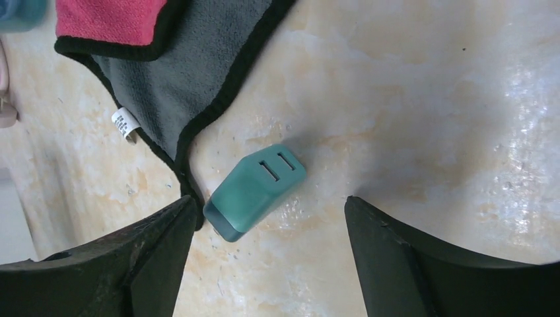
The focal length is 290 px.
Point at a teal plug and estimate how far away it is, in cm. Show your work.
Pixel: (267, 174)
Opposite edges: (215, 227), (290, 152)
Size in the image = √((290 − 215)² + (227 − 152)²) = 106 px
Actual size ≈ 5.6 cm
Distance from the camera = focal length × actual size ÷ size in the image = 290 × 5.6 ÷ 106 = 15.3 cm
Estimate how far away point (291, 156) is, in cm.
15.9
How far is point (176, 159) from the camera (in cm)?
20.1
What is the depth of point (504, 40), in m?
0.10
